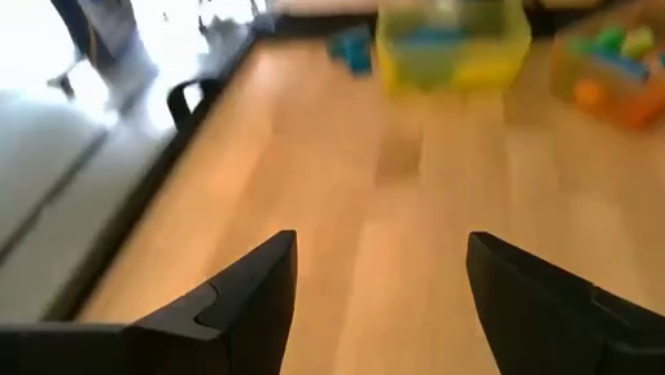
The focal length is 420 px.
* **point (82,55) z-depth:** 270.0 centimeters.
* **point (467,299) camera range:** 34.4 centimeters.
* **proximity winner point (183,91) vs point (616,125):** Point (616,125).
* **point (606,279) z distance from camera:** 33.9 centimeters.
* **farthest of point (450,234) and point (56,91):** Point (56,91).
* **3D distance between point (606,279) and point (616,125):** 20.6 centimeters.
